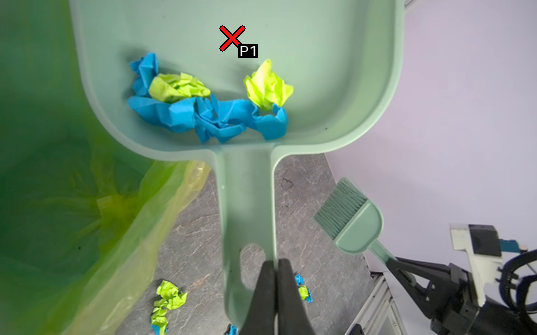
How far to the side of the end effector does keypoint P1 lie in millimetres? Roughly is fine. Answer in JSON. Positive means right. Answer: {"right_mm": -21}
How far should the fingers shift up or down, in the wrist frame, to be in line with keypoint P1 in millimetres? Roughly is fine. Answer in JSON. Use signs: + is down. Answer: {"down_mm": -100}
